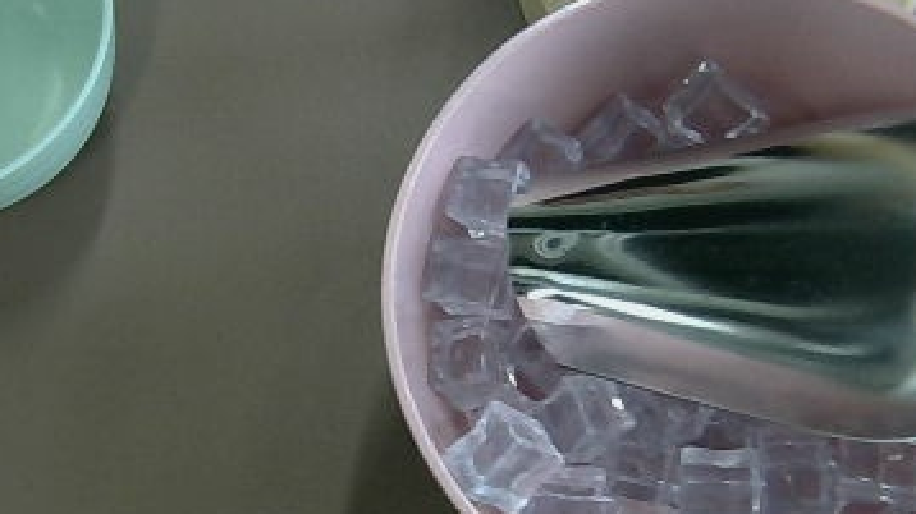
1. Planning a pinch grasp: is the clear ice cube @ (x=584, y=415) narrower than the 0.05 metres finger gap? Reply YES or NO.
YES
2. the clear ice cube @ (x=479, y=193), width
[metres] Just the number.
0.020
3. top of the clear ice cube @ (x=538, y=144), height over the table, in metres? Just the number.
0.066
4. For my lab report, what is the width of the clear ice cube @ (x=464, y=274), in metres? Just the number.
0.024
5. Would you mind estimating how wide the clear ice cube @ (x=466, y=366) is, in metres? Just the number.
0.022
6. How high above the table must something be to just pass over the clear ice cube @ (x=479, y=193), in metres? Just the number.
0.078
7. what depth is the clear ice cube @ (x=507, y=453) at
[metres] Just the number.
0.344
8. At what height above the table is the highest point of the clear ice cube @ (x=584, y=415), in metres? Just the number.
0.062
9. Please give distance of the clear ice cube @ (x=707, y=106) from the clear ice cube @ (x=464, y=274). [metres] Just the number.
0.100
